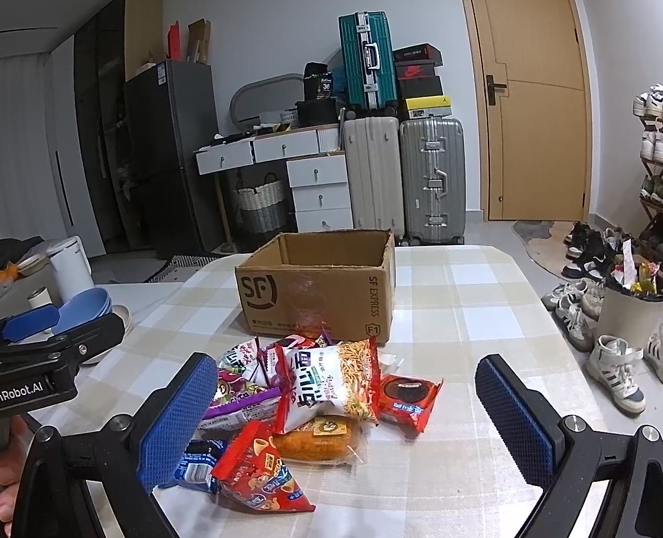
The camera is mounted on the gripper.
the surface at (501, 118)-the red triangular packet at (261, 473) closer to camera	red triangular packet at (261, 473)
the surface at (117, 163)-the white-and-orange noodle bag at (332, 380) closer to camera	white-and-orange noodle bag at (332, 380)
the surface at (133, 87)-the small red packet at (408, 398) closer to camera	small red packet at (408, 398)
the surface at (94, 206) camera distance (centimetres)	218
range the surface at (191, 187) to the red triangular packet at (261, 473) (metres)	2.02
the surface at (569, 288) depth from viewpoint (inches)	39
